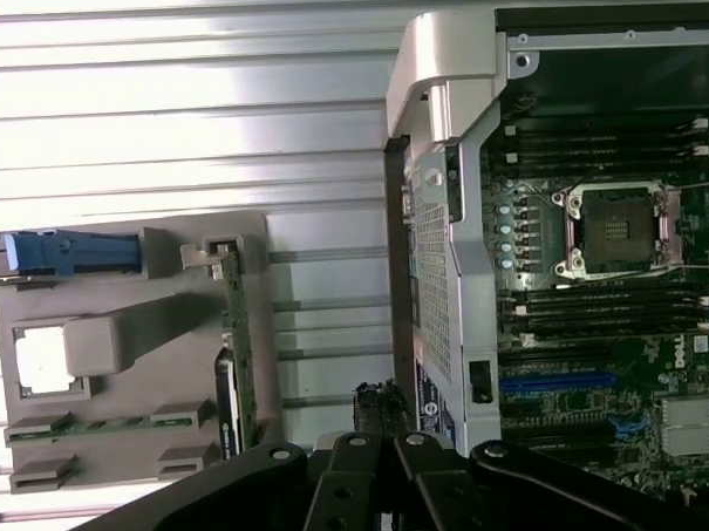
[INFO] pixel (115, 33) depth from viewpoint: 36.7 cm
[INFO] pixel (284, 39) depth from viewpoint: 36.7 cm
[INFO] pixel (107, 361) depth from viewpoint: 22.9 cm
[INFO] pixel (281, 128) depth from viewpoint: 37.0 cm
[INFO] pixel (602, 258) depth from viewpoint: 35.8 cm
